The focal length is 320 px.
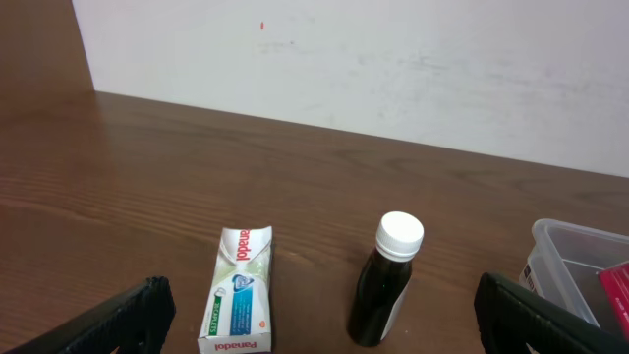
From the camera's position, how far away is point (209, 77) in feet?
2.086

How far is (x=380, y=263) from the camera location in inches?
8.65

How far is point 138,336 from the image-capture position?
0.080 meters

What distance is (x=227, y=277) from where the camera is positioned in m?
0.263

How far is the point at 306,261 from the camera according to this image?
13.11 inches

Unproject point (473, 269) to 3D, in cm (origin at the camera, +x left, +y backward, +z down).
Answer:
(-17.0, -34.6, 10.0)

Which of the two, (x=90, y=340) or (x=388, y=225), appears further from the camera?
(x=388, y=225)

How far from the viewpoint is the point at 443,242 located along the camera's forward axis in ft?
1.252

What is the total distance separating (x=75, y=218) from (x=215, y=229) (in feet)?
0.508

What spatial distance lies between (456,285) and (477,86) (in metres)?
0.377

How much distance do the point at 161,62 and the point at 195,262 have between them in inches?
19.33

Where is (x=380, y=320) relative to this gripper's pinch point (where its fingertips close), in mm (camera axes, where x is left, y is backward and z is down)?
(-49, -148, 75)

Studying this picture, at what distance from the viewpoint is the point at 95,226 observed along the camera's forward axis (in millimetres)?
343

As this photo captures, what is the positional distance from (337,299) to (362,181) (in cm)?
22.1

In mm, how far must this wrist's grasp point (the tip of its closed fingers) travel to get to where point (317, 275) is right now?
232

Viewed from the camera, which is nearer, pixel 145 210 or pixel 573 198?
pixel 145 210

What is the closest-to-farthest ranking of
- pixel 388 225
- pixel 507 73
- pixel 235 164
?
1. pixel 388 225
2. pixel 235 164
3. pixel 507 73

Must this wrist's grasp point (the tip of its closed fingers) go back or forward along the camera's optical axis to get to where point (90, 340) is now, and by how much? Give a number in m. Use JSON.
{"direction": "back", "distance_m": 0.033}

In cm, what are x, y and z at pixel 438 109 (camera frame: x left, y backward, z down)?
(-22.2, -58.3, -12.5)

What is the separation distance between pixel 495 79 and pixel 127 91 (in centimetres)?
73.1

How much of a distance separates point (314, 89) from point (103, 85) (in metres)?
0.467

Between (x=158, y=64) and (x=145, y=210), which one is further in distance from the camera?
(x=158, y=64)

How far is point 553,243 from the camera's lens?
260 mm

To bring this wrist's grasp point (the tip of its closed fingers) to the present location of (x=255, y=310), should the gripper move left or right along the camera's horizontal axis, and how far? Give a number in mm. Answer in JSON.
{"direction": "left", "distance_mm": 46}

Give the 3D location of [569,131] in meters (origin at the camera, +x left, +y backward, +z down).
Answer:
(-0.446, -0.559, -0.083)

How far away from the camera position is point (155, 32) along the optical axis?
61.3 cm

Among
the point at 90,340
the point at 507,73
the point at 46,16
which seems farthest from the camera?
the point at 46,16
